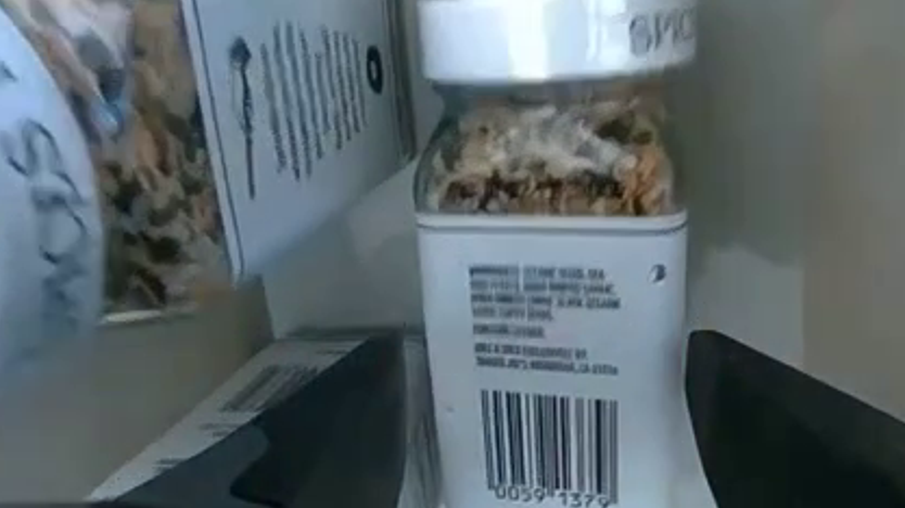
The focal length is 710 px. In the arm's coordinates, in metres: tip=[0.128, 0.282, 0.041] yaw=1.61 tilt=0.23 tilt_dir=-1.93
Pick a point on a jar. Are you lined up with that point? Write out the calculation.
Jar: pixel (547, 196)
Where the gripper would land: (543, 373)
Gap right in the picture ≈ 0.000 m
Gap up in the picture ≈ 0.028 m
Picture right, in the arm's axes = (cos(yaw), sin(yaw)) = (cos(1.61), sin(1.61)) = (-0.039, 0.999)
Picture up, in the arm's axes = (-sin(yaw), cos(yaw)) = (-0.999, -0.039)
Move = gap right · picture right + gap up · picture up = 0.000 · (-0.039, 0.999) + 0.028 · (-0.999, -0.039) = (-0.028, -0.001) m
New position = tip + move = (0.128, 0.282) + (-0.028, -0.001) = (0.100, 0.281) m
Distance to move = √((-0.028)² + (-0.001)²) = 0.028 m
Lined up (within 0.02 m)? 0.028 ≥ 0.02, so no
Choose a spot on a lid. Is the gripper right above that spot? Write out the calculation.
Lid: pixel (582, 27)
Where the gripper would land: (543, 373)
Gap right in the picture ≈ 0.004 m
Gap up in the picture ≈ 0.051 m
Picture right, in the arm's axes = (cos(yaw), sin(yaw)) = (cos(1.61), sin(1.61)) = (-0.039, 0.999)
Picture up, in the arm's axes = (-sin(yaw), cos(yaw)) = (-0.999, -0.039)
Move = gap right · picture right + gap up · picture up = 0.004 · (-0.039, 0.999) + 0.051 · (-0.999, -0.039) = (-0.051, 0.002) m
New position = tip + move = (0.128, 0.282) + (-0.051, 0.002) = (0.077, 0.284) m
Distance to move = √((-0.051)² + 0.002²) = 0.051 m
Lined up (within 0.02 m)? 0.051 ≥ 0.02, so no
